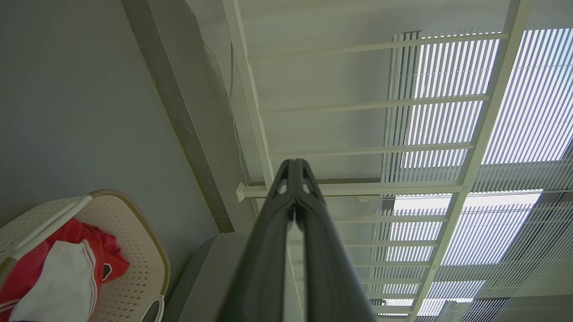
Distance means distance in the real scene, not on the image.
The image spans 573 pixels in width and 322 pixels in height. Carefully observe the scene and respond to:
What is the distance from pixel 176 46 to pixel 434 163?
117.4 cm

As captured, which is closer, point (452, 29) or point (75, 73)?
point (75, 73)

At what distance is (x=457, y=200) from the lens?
923mm

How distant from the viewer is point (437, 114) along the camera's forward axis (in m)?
0.91

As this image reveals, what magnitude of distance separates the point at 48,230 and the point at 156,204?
1.321 feet

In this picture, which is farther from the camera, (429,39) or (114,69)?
(429,39)

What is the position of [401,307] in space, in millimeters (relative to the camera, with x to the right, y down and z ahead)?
(787, 1042, 1429)

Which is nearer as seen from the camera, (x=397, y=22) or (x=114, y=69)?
(x=114, y=69)

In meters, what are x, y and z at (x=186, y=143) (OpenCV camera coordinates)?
(-0.345, -0.037, 0.756)

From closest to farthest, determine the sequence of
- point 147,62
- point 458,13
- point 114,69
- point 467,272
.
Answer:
point 114,69
point 147,62
point 458,13
point 467,272

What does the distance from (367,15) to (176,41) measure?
67.9 centimetres

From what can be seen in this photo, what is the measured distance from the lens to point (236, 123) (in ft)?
3.52

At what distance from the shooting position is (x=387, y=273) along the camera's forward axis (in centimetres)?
129.8

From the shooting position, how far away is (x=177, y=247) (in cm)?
70.8

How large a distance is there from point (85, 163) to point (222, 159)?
48.5 centimetres

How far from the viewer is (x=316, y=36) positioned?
86.5 cm

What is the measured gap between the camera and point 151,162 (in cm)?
62.7

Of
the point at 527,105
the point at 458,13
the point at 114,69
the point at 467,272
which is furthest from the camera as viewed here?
the point at 467,272

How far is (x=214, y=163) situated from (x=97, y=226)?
17.72 inches

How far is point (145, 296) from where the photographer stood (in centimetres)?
43.8

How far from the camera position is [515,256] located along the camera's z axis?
1.30 m

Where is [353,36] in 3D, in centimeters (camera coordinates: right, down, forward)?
(26.9, -46.3, 85.2)

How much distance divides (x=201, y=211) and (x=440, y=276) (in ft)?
5.42
